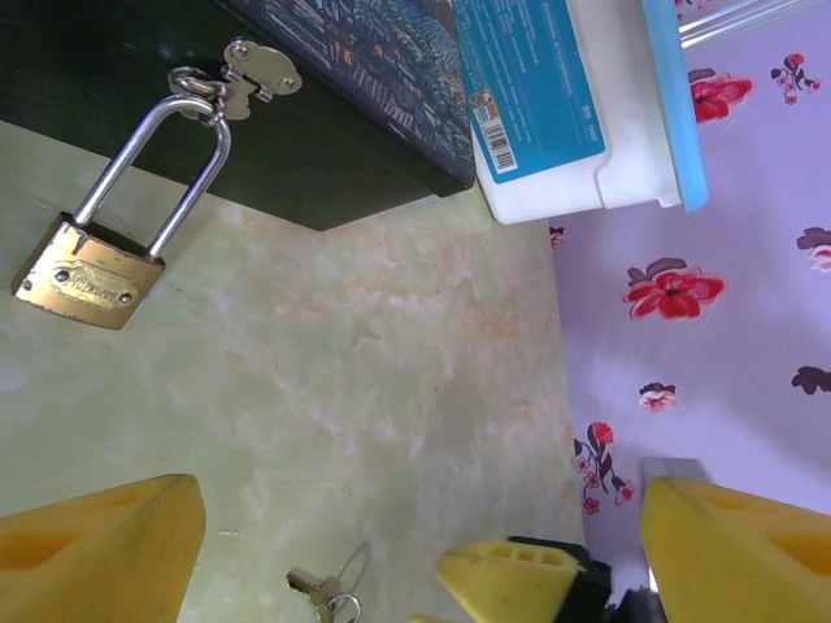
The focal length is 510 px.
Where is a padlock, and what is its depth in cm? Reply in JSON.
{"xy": [87, 273], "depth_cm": 14.0}
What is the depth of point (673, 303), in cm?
66.4
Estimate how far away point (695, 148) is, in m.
0.38
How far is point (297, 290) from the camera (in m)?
0.24
